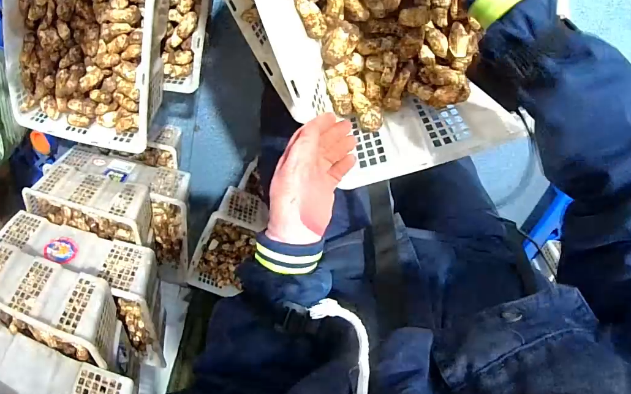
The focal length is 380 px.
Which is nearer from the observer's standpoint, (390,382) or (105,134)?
(390,382)

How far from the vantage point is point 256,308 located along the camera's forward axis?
1.211ft

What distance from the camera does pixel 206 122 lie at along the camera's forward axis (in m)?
1.140

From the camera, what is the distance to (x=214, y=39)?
964 mm

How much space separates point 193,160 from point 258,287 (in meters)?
0.962

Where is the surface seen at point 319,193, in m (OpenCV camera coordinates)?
(0.004, -0.004, 0.419)

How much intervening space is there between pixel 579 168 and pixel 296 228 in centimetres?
26.9

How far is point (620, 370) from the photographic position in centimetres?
13.9

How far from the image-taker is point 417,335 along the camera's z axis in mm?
248

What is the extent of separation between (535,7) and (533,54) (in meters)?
0.042

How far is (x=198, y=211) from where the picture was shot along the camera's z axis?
138.4 centimetres

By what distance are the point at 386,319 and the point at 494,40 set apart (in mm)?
299

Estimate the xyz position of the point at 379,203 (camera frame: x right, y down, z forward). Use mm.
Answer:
(84, 10, 497)

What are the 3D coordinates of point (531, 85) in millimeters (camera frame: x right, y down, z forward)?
(185, -92, 276)

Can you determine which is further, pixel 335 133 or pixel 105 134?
pixel 105 134

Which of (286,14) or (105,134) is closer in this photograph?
(286,14)

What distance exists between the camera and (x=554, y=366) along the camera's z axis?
167 mm

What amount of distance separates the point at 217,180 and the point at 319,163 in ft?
2.957

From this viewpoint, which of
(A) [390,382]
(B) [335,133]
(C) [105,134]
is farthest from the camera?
(C) [105,134]

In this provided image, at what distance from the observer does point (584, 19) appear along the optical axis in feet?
2.942

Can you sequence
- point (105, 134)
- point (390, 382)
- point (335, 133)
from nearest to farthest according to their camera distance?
1. point (390, 382)
2. point (335, 133)
3. point (105, 134)

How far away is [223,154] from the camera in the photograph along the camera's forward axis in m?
1.206

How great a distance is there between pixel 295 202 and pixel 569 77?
27.3 centimetres
